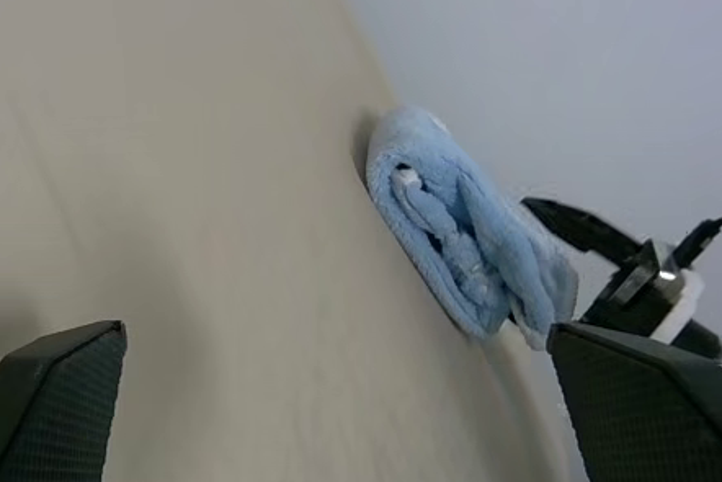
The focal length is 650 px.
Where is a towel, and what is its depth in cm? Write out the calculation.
Position in the image: (489, 262)
Opposite edges: (421, 273), (503, 193)
Apparent size = √((503 - 421)² + (273 - 193)²) = 115 px
True size ≈ 6.6 cm
Depth = focal length · true size / apparent size = 650 · 6.6 / 115 = 37.3 cm
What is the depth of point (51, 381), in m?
0.074
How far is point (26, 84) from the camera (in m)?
0.154
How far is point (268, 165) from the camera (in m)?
0.263
